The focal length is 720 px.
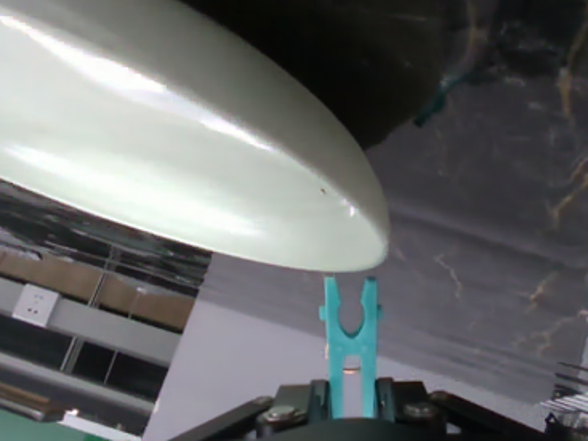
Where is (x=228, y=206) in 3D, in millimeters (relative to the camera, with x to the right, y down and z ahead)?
(-26, -6, 296)

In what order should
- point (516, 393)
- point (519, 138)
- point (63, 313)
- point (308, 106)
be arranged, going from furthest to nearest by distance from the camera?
point (63, 313)
point (516, 393)
point (519, 138)
point (308, 106)

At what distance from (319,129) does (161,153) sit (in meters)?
0.136

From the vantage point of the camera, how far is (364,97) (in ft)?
0.621

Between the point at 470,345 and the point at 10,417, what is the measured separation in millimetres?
1802

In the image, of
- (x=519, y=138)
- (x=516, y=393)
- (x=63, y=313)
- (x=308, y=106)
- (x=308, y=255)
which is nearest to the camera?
(x=308, y=106)

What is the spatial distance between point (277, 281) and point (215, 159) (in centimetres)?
30.3

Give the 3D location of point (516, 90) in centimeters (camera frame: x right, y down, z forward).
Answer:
(5.0, -2.9, 15.9)

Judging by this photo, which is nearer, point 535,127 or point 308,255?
point 535,127

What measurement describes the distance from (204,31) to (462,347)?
1.569 ft

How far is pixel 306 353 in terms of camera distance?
0.980m

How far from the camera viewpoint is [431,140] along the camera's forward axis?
0.662ft

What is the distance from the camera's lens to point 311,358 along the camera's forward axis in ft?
3.207

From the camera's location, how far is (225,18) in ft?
0.574

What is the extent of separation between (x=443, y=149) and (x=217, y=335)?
85.3cm

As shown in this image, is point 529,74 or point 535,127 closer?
point 529,74

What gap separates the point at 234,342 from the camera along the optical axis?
101.6 centimetres

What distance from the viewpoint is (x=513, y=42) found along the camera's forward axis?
14.1cm

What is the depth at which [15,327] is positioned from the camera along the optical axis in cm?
216.5

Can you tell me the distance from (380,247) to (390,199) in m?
0.068

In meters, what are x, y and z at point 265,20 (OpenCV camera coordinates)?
(-0.007, -0.046, 0.168)

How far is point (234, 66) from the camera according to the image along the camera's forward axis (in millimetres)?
147
